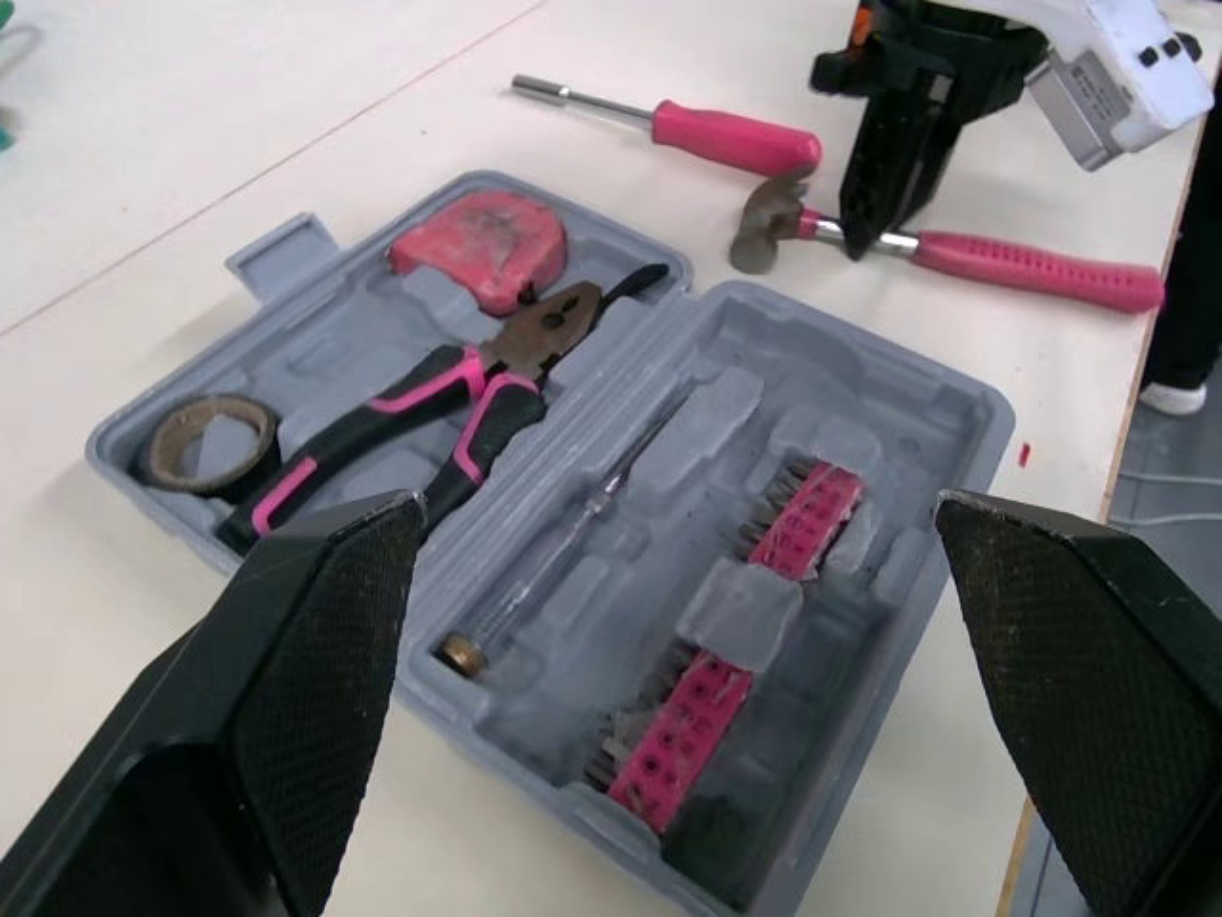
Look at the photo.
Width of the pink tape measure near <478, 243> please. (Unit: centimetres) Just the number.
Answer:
6.1
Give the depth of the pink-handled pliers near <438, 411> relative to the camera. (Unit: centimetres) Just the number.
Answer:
26.1
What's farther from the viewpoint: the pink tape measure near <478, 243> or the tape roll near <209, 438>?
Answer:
pink tape measure
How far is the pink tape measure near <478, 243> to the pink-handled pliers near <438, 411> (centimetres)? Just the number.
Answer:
8.3
